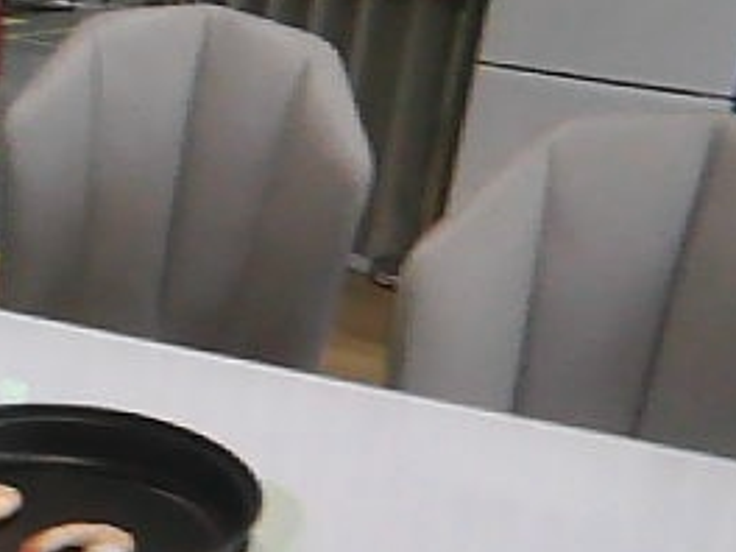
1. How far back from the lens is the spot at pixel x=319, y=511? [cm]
about 73.8 cm
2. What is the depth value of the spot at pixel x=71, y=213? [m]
about 1.804 m
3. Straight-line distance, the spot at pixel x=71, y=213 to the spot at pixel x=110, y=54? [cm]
about 21.6 cm
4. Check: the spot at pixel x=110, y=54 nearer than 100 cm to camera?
no
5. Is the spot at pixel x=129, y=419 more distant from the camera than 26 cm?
yes
